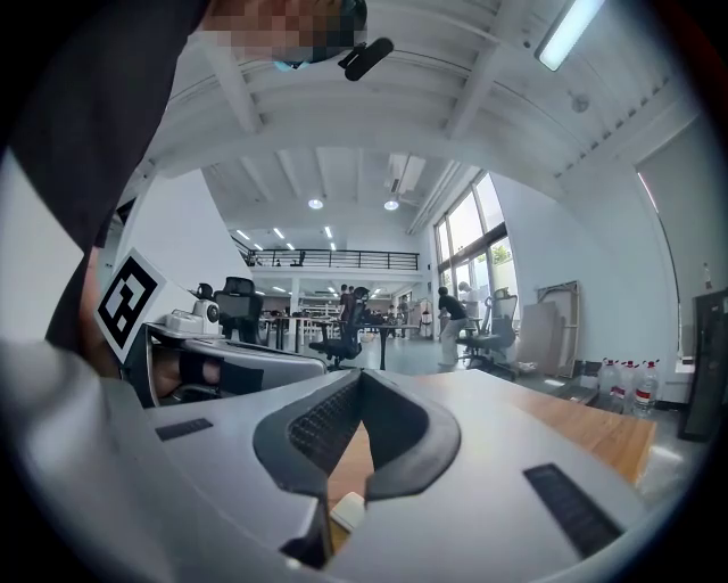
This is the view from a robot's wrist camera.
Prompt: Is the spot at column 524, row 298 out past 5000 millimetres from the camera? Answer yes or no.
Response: No.

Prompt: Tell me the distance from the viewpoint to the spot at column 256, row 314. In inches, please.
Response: Depth: 58.5 inches.

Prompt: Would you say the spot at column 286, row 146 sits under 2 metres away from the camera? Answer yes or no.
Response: Yes.

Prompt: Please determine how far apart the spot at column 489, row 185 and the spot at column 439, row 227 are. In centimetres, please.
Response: Roughly 275.0 centimetres in a straight line.

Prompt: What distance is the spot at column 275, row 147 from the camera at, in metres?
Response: I'd say 1.244 metres.

